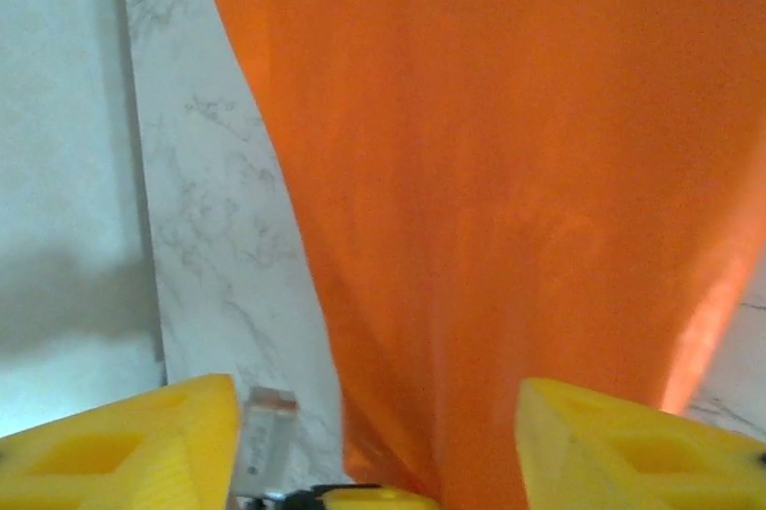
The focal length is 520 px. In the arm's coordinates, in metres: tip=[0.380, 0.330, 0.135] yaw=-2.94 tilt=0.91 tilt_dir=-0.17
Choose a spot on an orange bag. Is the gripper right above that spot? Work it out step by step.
Orange bag: at (525, 84)
Going straight down, the gripper lands at: (631, 291)
Offset right in the picture ≈ -0.039 m
Offset up in the picture ≈ 0.063 m
Picture right, in the arm's axes = (cos(yaw), sin(yaw)) = (cos(-2.94), sin(-2.94)) = (-0.980, -0.200)
Picture up, in the arm's axes = (-sin(yaw), cos(yaw)) = (0.200, -0.980)
Move = offset right × picture right + offset up × picture up = -0.039 × (-0.980, -0.200) + 0.063 × (0.200, -0.980) = (0.051, -0.054) m
Target = tip + move = (0.380, 0.330) + (0.051, -0.054) = (0.431, 0.276) m
Length of the move = √(0.051² + (-0.054)²) = 0.074 m
Lined up (within 0.02 m)? 0.074 ≥ 0.02, so no
